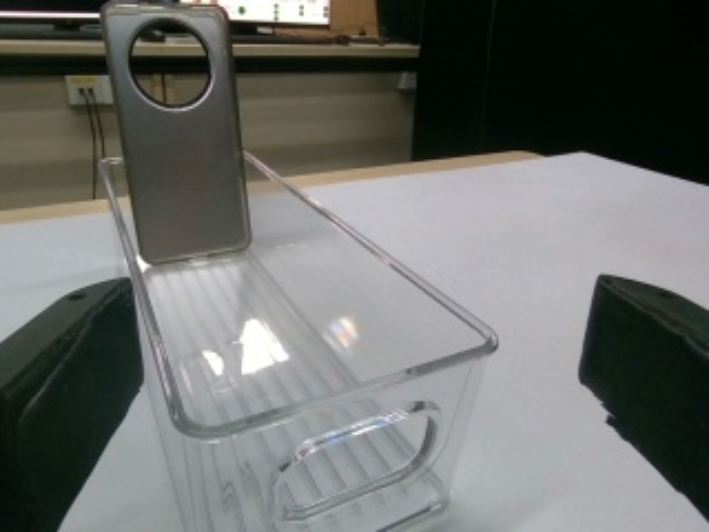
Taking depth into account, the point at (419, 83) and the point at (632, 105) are 58 cm apart.
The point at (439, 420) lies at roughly 15 cm from the camera.
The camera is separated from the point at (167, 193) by 32 cm.
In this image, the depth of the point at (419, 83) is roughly 148 cm.
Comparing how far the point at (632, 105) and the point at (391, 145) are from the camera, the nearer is the point at (632, 105).
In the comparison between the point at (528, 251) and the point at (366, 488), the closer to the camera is the point at (366, 488).
